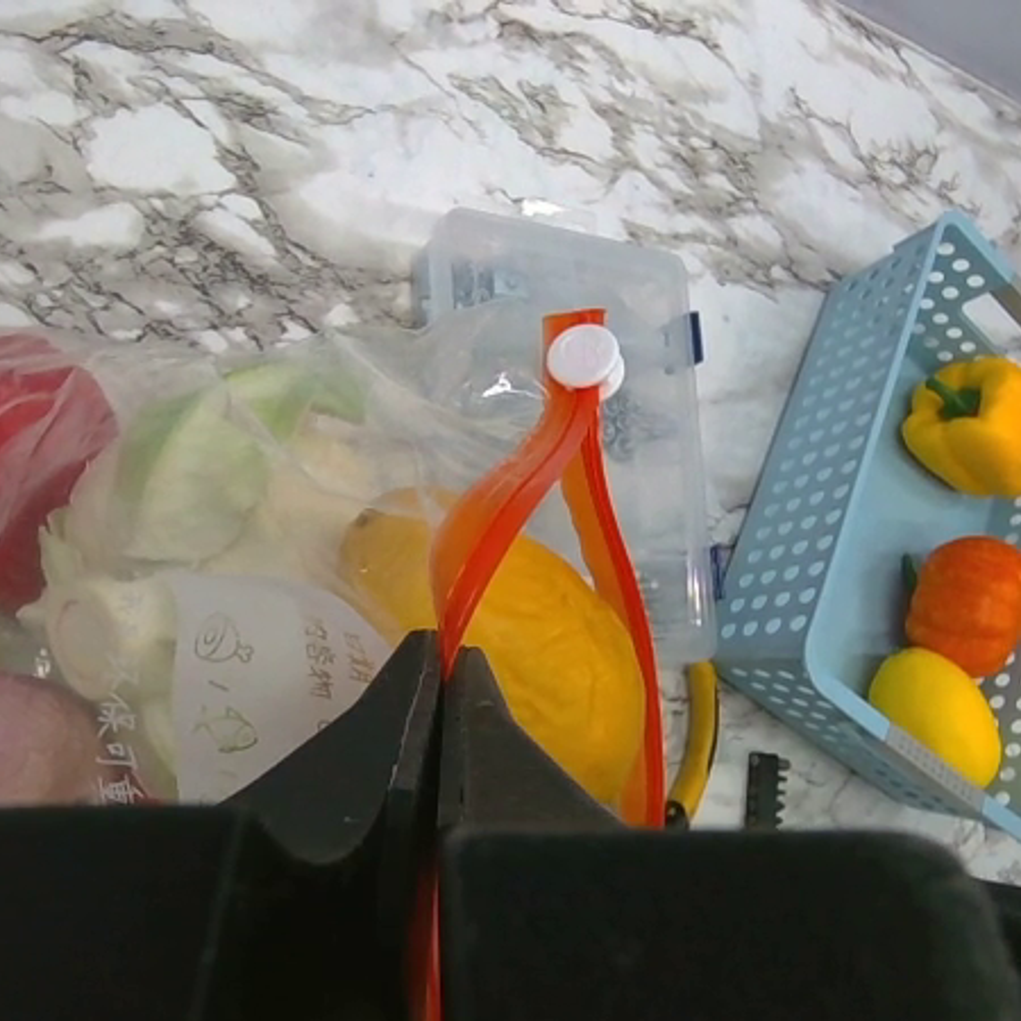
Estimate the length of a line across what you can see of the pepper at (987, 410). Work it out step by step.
True size ≈ 8.3 cm
Endpoints: (956, 491), (1007, 360)
Apparent size = √((1007 − 956)² + (491 − 360)²) = 141 px
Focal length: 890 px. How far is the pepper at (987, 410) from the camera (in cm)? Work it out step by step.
Depth = focal length × true size / apparent size = 890 × 8.3 / 141 = 52.4 cm
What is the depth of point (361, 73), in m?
0.416
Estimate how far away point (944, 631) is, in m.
0.501
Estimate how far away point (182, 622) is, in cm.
20.8
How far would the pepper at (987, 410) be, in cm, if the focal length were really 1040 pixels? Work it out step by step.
Depth = focal length × true size / apparent size = 1040 × 8.3 / 141 = 61.2 cm
